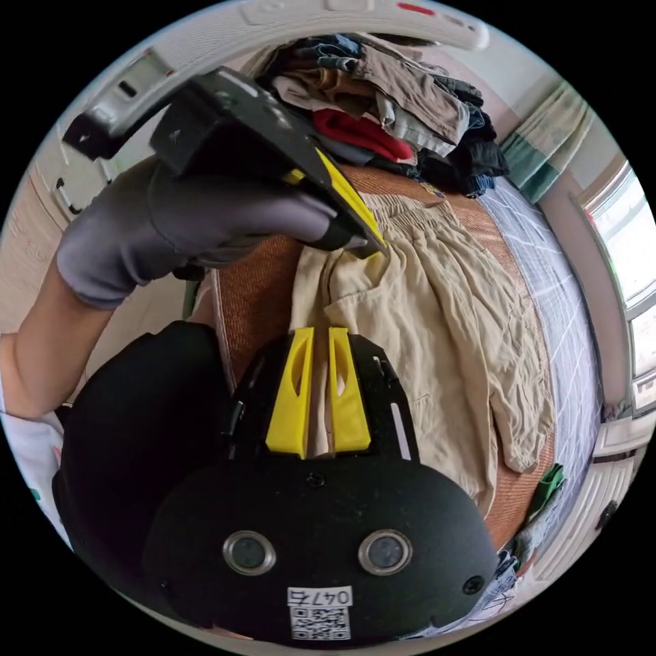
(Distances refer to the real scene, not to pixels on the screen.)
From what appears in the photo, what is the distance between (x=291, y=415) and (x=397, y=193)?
37.4 cm

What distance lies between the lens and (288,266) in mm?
199

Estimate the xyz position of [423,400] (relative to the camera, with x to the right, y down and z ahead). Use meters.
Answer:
(0.099, 0.070, 0.181)

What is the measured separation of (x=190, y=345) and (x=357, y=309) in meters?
0.162

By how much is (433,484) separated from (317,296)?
160 millimetres

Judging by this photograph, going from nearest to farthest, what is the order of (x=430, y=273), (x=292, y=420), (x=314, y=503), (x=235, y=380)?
(x=314, y=503) < (x=292, y=420) < (x=235, y=380) < (x=430, y=273)

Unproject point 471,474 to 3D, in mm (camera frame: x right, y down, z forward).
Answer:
(186, 184, 167)

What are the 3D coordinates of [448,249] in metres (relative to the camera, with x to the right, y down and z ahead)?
(0.175, -0.122, 0.233)

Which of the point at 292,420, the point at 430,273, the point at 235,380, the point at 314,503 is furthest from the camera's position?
the point at 430,273

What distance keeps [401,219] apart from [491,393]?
10.40 inches

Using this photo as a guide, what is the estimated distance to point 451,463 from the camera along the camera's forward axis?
0.170m

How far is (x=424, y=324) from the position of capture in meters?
0.197

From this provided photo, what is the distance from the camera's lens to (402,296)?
7.63 inches

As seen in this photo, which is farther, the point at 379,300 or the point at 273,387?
the point at 379,300

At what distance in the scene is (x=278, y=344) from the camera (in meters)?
0.101

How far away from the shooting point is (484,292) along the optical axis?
0.227m

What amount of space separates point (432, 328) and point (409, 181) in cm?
32.3

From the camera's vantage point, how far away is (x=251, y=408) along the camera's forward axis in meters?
0.069

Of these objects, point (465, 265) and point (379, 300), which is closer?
point (379, 300)

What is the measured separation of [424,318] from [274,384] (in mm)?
180

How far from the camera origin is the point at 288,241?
20.7cm

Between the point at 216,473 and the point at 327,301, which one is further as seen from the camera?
the point at 327,301

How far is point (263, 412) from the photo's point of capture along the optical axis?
2.70 inches
